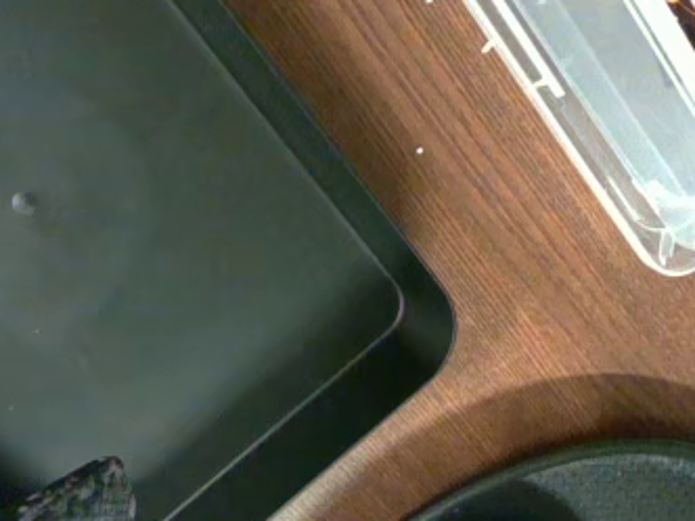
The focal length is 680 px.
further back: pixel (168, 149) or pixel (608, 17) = Pixel (168, 149).
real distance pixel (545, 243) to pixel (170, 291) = 16cm.
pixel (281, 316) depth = 28cm.
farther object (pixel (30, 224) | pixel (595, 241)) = Pixel (595, 241).
